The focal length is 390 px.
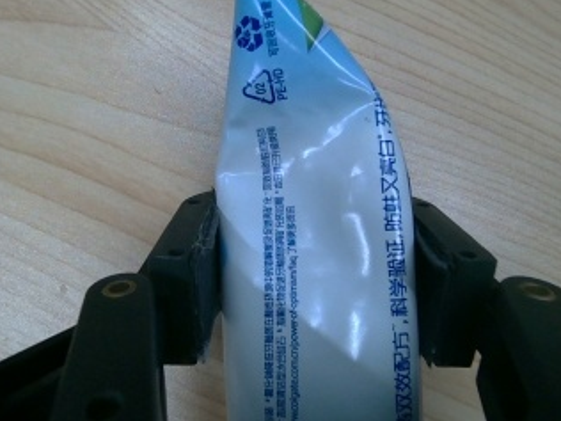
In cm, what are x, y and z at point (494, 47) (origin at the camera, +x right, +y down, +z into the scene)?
(7.1, -5.5, 12.9)

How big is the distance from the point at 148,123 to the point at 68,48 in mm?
34

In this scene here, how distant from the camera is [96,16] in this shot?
0.117m

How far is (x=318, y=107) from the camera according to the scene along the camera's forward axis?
73mm

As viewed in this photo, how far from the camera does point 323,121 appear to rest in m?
0.073

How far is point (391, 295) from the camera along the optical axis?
7.3 centimetres

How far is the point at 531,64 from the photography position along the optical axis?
0.129 meters

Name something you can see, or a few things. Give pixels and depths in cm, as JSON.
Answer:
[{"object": "toothpaste tube", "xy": [315, 201], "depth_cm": 7.9}]

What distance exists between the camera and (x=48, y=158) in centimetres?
11.0

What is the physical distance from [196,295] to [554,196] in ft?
0.386

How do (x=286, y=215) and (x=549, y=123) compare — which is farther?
(x=549, y=123)

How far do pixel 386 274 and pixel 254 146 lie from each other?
0.120 feet

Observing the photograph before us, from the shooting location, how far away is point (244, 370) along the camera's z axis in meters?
0.079

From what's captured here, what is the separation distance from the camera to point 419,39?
0.127 metres

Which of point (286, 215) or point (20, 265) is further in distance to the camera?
point (20, 265)

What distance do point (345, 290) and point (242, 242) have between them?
0.022 m

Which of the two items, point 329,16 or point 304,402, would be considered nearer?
point 304,402

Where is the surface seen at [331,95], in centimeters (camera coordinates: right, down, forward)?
(0.9, -2.2, 7.3)
